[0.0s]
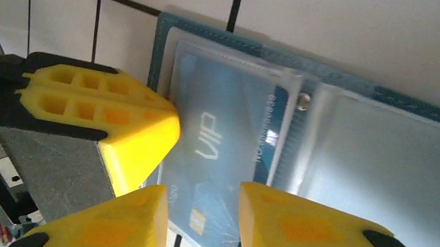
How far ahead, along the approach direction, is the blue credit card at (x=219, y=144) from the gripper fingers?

Approx. 43 mm.

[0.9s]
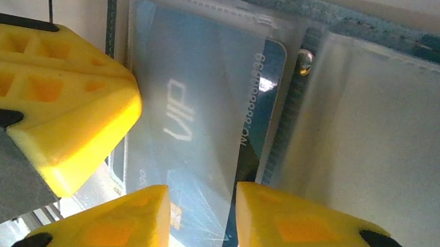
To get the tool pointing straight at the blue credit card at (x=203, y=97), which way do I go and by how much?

Right: 0 mm, then up: 28 mm.

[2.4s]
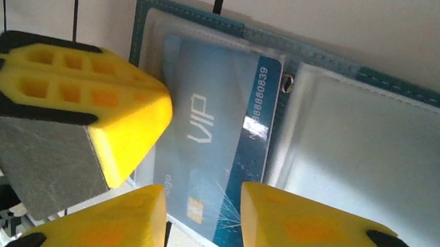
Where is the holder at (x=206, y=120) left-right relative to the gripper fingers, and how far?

Right: 2 mm.

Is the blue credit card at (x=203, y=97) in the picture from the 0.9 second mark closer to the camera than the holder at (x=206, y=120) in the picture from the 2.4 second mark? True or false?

True.

